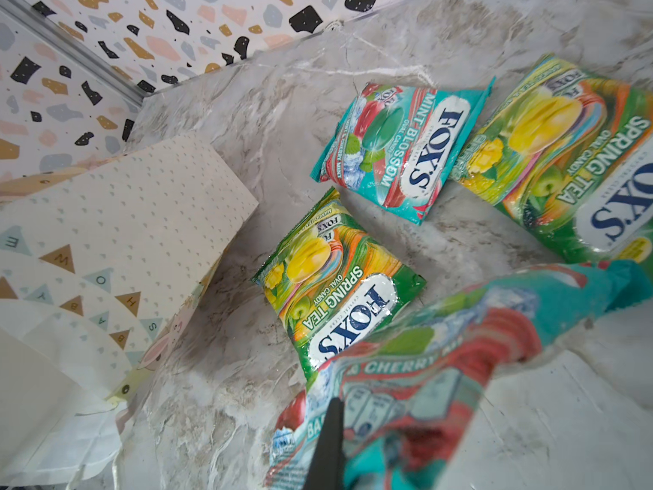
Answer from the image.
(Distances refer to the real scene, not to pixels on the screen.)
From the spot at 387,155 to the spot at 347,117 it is 3 in.
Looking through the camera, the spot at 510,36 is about 11 in away.
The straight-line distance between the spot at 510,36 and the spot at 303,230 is 11 in.
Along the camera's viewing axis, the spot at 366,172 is 11 in out.
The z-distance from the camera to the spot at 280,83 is 18 in.
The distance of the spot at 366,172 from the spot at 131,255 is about 8 in.
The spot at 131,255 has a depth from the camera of 9 in.
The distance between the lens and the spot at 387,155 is 11 in.
